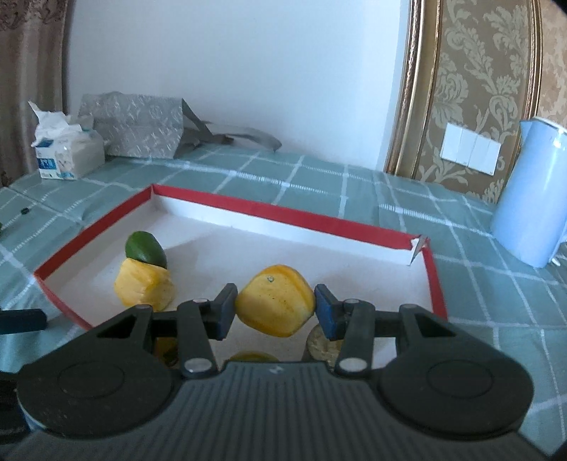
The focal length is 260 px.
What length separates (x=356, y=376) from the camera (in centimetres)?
5.4

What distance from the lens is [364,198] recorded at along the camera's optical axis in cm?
40.6

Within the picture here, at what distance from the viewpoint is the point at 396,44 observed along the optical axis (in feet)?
1.677

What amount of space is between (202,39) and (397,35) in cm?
54.1

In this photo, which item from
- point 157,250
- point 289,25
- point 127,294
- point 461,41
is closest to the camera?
point 127,294

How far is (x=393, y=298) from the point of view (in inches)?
8.46

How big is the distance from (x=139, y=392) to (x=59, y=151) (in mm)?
500

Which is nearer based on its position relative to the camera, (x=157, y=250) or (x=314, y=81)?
(x=157, y=250)

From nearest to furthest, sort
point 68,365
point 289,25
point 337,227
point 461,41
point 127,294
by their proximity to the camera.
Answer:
point 68,365 < point 127,294 < point 337,227 < point 461,41 < point 289,25

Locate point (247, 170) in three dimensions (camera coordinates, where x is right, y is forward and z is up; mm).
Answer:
(-49, 451, 95)

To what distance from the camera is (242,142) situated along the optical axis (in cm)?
62.7

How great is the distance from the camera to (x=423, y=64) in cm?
44.1

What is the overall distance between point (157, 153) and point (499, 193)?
841 mm

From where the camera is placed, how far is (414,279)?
231 mm

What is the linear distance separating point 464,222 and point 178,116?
21.42 inches

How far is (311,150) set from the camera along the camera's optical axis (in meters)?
0.710

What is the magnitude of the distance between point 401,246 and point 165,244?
243mm

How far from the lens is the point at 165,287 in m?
0.183

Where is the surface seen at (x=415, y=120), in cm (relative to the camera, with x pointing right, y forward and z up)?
(32.3, 51.2, 23.9)

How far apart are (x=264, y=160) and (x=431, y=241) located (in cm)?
33.3

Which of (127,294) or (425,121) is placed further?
(425,121)

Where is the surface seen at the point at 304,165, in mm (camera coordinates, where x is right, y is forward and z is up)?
(57, 502, 115)

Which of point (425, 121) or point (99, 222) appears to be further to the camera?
point (425, 121)
